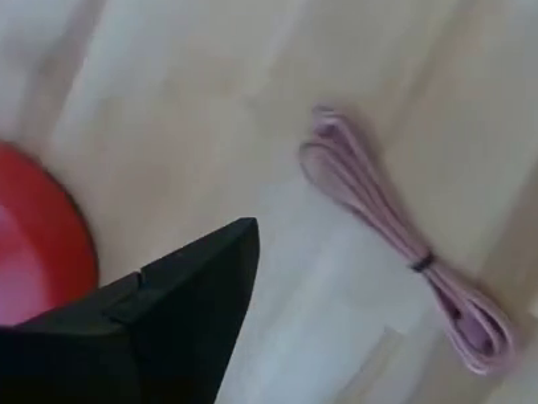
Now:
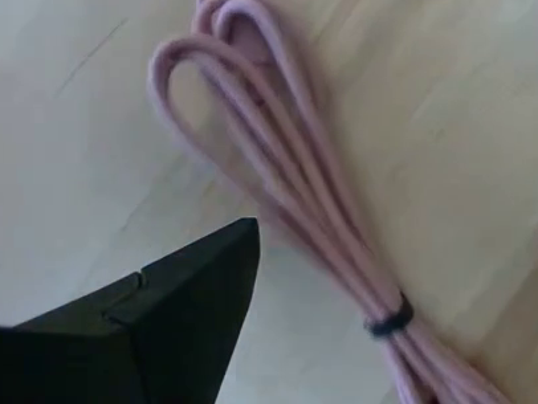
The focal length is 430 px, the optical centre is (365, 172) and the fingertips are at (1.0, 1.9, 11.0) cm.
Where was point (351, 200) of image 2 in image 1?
[395, 204]
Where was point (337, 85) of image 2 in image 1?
[382, 146]
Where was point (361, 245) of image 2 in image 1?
[403, 228]
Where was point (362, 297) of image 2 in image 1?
[405, 252]
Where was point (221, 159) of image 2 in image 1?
[330, 193]
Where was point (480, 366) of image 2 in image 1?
[482, 288]
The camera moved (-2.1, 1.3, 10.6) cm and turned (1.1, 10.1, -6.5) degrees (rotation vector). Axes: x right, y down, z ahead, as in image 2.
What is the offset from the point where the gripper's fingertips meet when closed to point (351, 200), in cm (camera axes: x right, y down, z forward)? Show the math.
Same point in image 1: (395, 204)
Lens distortion: small
Without the rotation = (395, 204) rotated by (-1.1, -10.1, 6.5) degrees = (315, 211)
Disparity in x = 315 − 351 = -36 px
Pixels from centre = 315 − 365 = -50 px
Depth = (focal length × move right − pixels from centre × move ahead) ÷ disparity = (430 × (-2.1) − (-50) × 10.6) ÷ (-36) = (-903 − (-530)) ÷ (-36) = -373 ÷ (-36) = 10.4 cm
Right of the camera = (x − centre x) × depth ÷ focal length = (351 − 365) × 10.4 ÷ 430 = -0.3 cm
Down from the camera = (y − centre y) × depth ÷ focal length = (200 − 172) × 10.4 ÷ 430 = 0.7 cm
From the fingertips = (right, down, depth) − fingertips = (-0.3, 0.7, 10.4) − (1.0, 1.9, 11.0) = (-1.3, -1.2, -0.6) cm
Between the fingers? maybe
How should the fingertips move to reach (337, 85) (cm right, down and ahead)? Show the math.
Same point in image 1: (382, 146)
Lens distortion: small
Without the rotation = (382, 146) rotated by (-1.1, -10.1, 6.5) degrees = (308, 152)
Disparity in y = 152 − 85 = 67 px
Pixels from centre = 152 − 172 = -20 px
Depth = (focal length × move down − pixels from centre × move ahead) ÷ disparity = (430 × 1.3 − (-20) × 10.6) ÷ 67 = (559 − (-212)) ÷ 67 = 771 ÷ 67 = 11.5 cm
Right of the camera = (x − centre x) × depth ÷ focal length = (337 − 365) × 11.5 ÷ 430 = -0.7 cm
Down from the camera = (y − centre y) × depth ÷ focal length = (85 − 172) × 11.5 ÷ 430 = -2.3 cm
From the fingertips = (right, down, depth) − fingertips = (-0.7, -2.3, 11.5) − (1.0, 1.9, 11.0) = (-1.7, -4.2, 0.5) cm
Between the fingers? no
